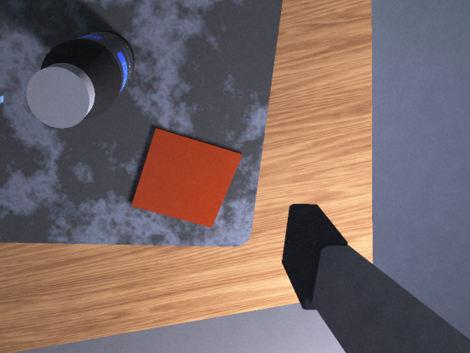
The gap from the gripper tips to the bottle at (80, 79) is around 3.5 in.
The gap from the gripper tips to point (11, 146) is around 10.3 in.
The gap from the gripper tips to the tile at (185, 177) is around 9.0 in.
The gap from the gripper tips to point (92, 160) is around 9.2 in.
